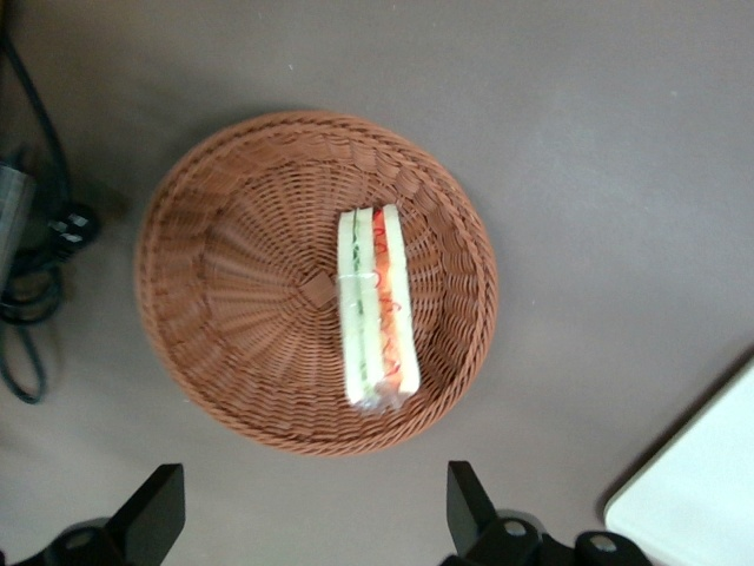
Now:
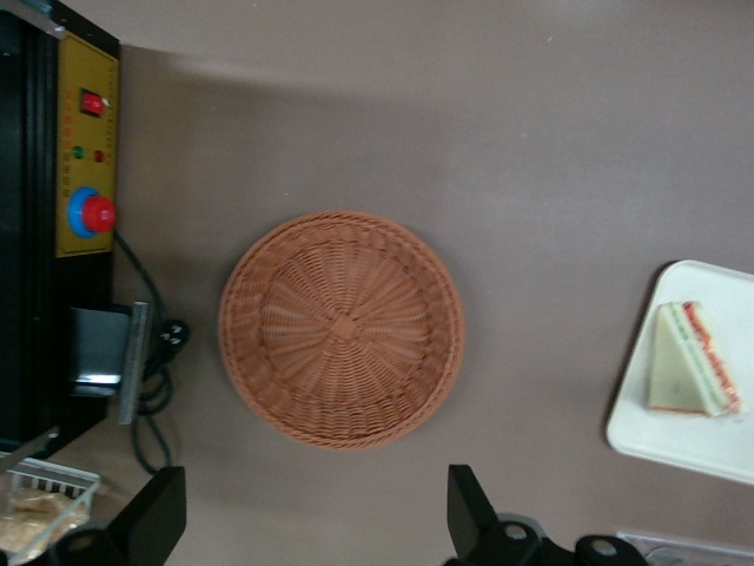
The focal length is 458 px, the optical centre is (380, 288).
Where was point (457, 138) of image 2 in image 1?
[577, 65]
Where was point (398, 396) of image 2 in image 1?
hidden
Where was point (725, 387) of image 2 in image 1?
out of view
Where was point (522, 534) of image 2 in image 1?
on the gripper
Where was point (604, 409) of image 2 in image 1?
[614, 482]
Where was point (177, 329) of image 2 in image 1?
[78, 221]
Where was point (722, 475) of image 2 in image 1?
out of view
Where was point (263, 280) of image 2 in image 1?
[222, 189]
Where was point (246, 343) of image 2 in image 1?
[176, 272]
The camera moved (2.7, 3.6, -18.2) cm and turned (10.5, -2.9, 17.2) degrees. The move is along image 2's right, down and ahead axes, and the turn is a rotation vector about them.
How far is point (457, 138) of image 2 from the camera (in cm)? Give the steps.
Match in image 1: (577, 65)
Lens distortion: small
Corrected for the turn = (577, 65) rotated by (-10.5, 2.9, -17.2) degrees = (529, 110)
Parallax in x = 529 − 457 = 72 px
Pixels from centre = 529 − 380 = 149 px
Depth = (focal length × move right − pixels from centre × move ahead) / parallax = (458 × 2.7 − 149 × (-18.2)) / 72 = (1236.6 − (-2711.8)) / 72 = 3948.4 / 72 = 54.8 cm
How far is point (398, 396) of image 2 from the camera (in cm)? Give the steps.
Match in image 1: hidden, so can't triangulate
Estimated depth ≈ 57.4 cm
